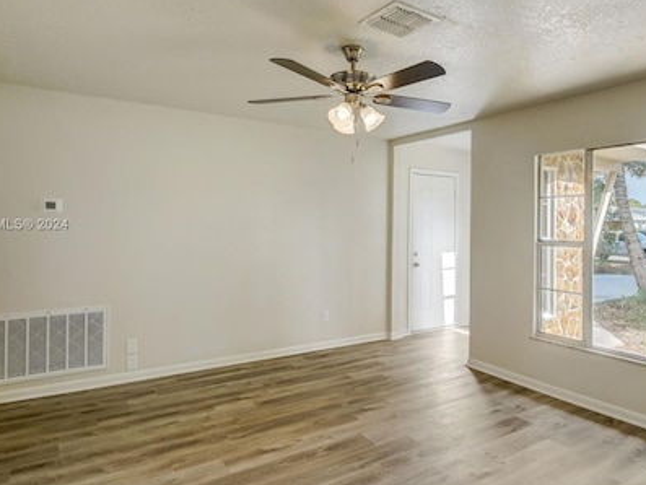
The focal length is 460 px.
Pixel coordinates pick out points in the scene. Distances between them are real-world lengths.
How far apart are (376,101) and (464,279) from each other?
4.27 m

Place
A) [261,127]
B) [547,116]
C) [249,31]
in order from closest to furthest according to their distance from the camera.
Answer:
[249,31], [547,116], [261,127]

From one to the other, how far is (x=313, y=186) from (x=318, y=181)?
0.08m

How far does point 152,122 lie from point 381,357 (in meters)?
3.29

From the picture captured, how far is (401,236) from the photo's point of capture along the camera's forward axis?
579 cm

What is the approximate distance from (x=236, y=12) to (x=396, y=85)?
2.99 ft

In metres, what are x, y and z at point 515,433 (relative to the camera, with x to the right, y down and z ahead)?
(1.36, 1.34, 3.09)

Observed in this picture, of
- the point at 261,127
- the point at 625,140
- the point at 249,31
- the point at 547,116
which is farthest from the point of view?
the point at 261,127

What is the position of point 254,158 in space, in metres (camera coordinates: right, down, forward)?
(-0.69, -0.89, 4.91)

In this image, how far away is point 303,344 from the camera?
526 centimetres

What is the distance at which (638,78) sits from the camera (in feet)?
9.84

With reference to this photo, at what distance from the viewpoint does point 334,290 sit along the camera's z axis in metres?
5.44

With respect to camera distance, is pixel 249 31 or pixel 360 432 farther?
pixel 360 432

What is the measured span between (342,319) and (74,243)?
112 inches

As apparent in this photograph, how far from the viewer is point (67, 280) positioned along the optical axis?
4194 millimetres

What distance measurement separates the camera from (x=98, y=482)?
2781 millimetres

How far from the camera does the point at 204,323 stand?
15.5 ft

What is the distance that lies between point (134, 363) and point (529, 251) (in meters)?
3.74

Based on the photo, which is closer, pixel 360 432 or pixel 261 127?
pixel 360 432

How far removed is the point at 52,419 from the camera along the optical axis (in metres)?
3.66

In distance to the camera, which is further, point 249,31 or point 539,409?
point 539,409

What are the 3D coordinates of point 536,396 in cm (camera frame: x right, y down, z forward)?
(184, 131, 375)

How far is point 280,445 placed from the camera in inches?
123
